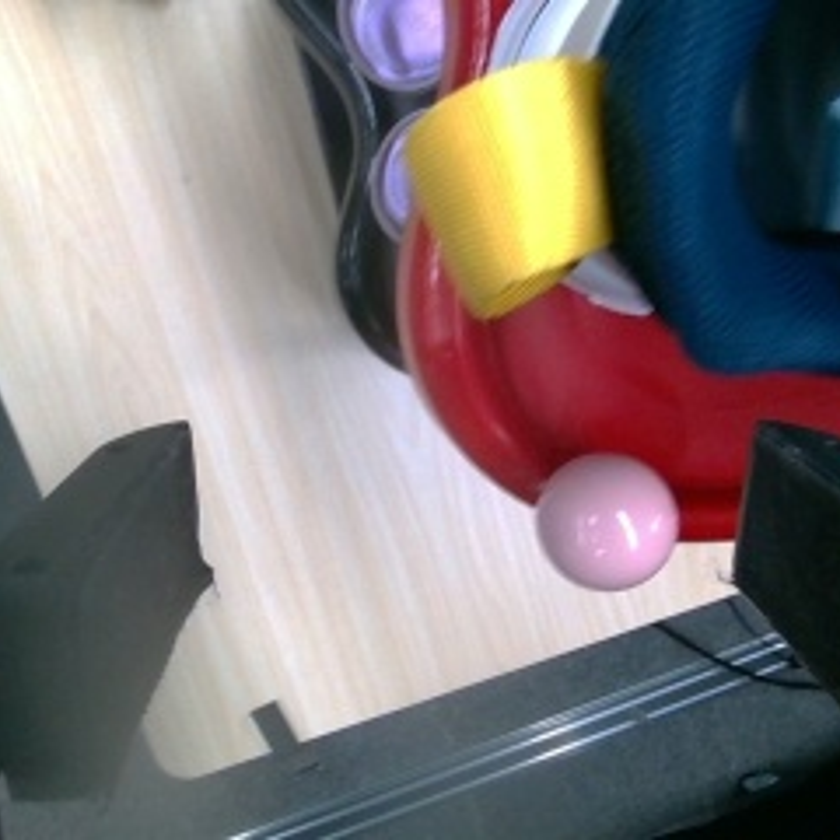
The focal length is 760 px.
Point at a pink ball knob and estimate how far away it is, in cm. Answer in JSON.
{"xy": [607, 519], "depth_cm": 16.4}
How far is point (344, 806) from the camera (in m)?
1.29
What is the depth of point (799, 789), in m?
1.31
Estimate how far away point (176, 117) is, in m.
0.45
